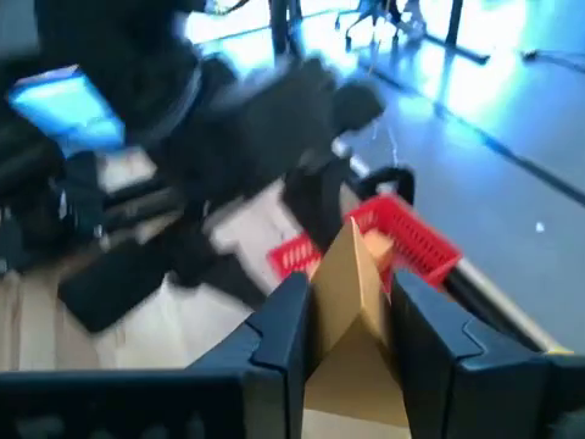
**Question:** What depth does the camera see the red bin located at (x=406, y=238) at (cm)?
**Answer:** The camera is 40.9 cm from the red bin located at (x=406, y=238).

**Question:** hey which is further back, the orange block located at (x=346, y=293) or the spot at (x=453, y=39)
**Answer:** I'd go with the spot at (x=453, y=39).

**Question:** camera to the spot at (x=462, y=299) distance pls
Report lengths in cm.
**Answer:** Roughly 38.2 cm from the viewpoint.

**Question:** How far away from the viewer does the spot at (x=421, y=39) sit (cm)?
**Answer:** Estimated at 325.9 cm.

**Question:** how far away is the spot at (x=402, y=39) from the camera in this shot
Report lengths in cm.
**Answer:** About 331.6 cm from the camera.

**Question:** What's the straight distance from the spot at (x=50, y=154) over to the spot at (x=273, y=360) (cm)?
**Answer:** approx 44.9 cm

